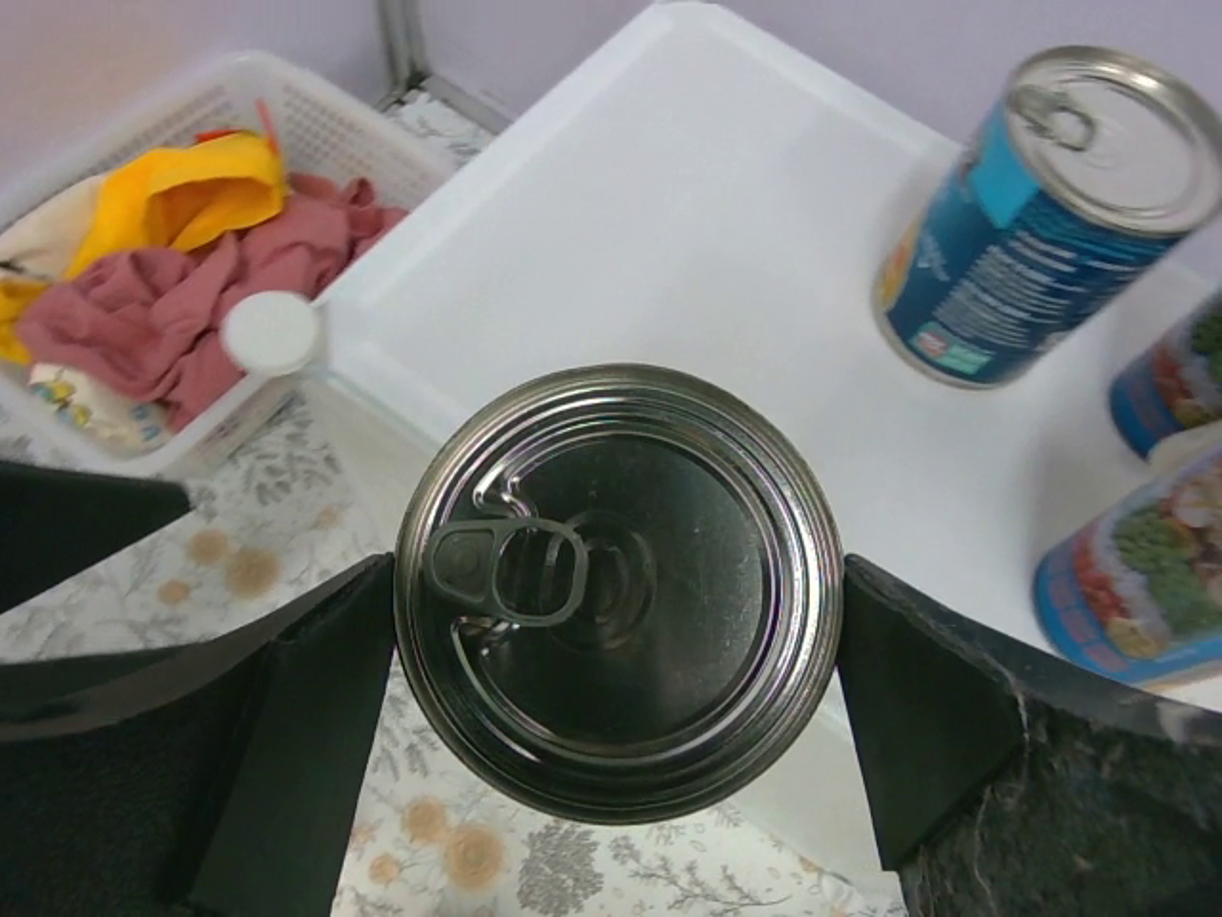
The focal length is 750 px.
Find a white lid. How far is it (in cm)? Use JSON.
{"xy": [273, 329], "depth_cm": 29.0}
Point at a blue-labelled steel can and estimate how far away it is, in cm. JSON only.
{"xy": [1089, 172], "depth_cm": 25.4}
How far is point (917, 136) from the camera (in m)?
0.393
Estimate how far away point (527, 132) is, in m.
0.353
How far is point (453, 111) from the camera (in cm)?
78.1
